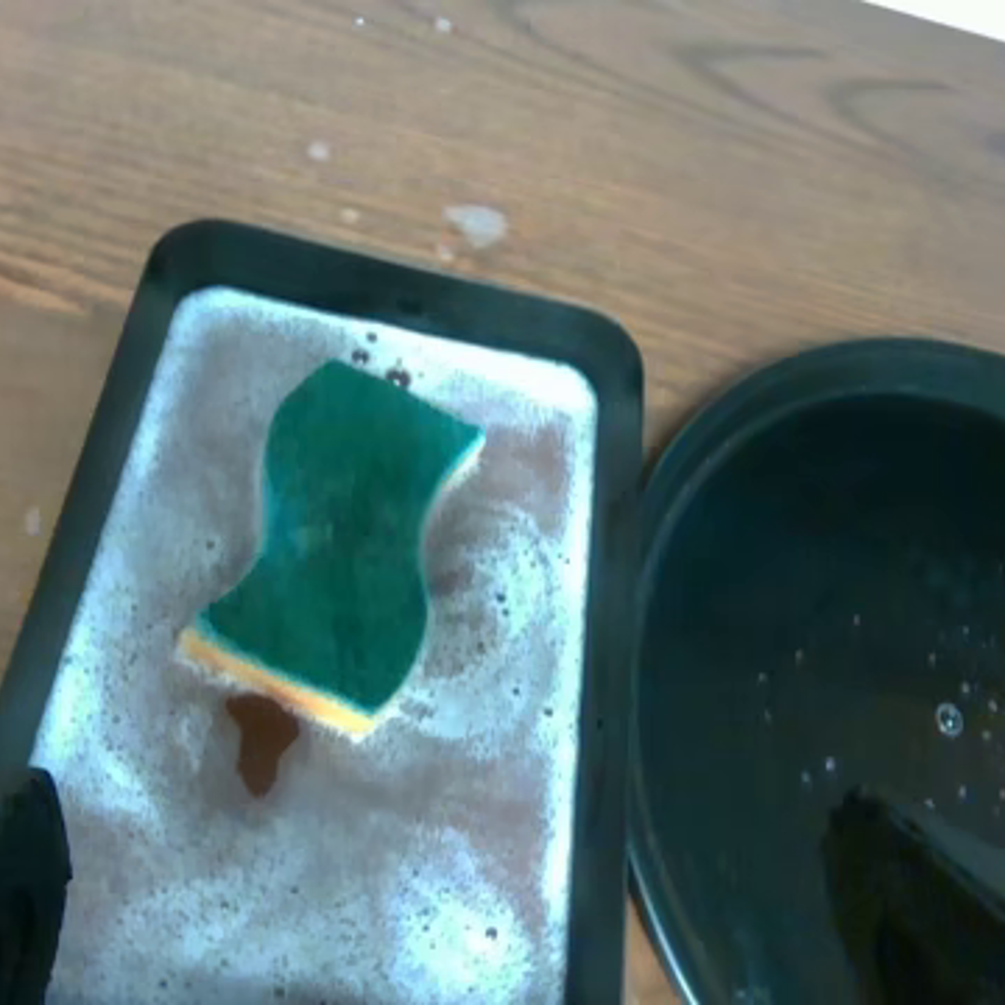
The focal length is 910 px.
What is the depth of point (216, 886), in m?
0.270
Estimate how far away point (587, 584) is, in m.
0.339
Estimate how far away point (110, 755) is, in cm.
27.9
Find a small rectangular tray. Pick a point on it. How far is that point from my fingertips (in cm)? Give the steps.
Where the fingertips would meet: pixel (439, 825), depth: about 9.5 cm
Small rectangular tray: pixel (252, 911), depth: about 26.9 cm
Ahead = object depth - fingertip depth = 26.9 - 9.5 = 17.4 cm
Right of the fingertips: about -5.8 cm
Down from the fingertips: about 8.8 cm
Distance = sqrt(ahead^2 + right^2 + down^2) = sqrt(17.4^2 + (-5.8)^2 + 8.8^2) = 20.3 cm
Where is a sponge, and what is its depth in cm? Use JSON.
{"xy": [308, 632], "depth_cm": 28.3}
